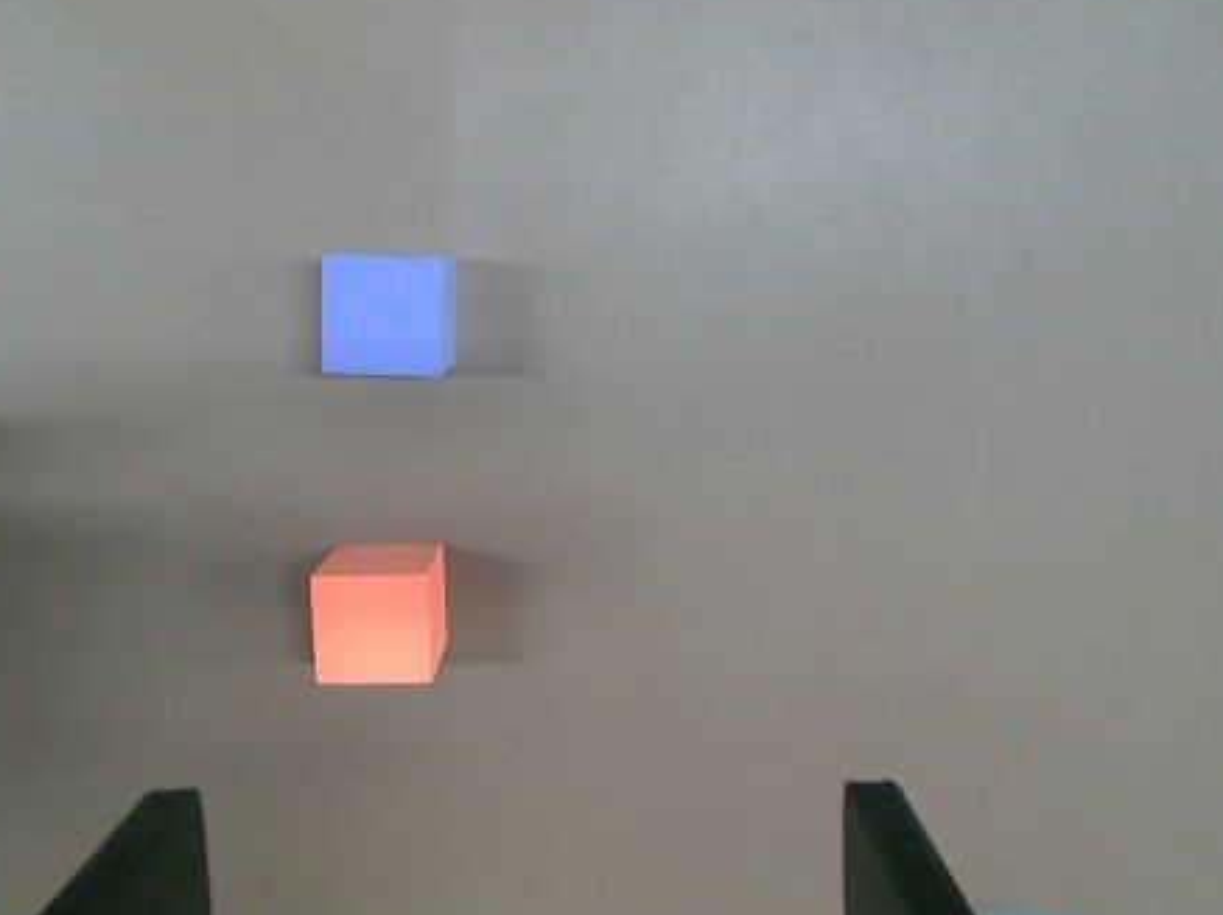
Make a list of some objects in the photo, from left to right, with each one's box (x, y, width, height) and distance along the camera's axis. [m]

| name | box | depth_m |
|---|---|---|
| orange cube | [311, 546, 137, 140] | 0.570 |
| blue cube | [322, 255, 134, 123] | 0.543 |

